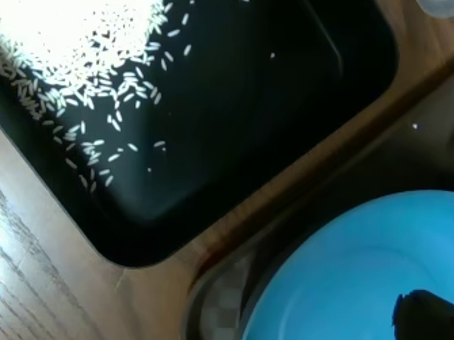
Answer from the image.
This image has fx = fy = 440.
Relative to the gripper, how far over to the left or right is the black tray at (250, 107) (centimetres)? 3.5 centimetres right, roughly.
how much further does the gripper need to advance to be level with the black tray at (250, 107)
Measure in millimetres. It's 172 millimetres.
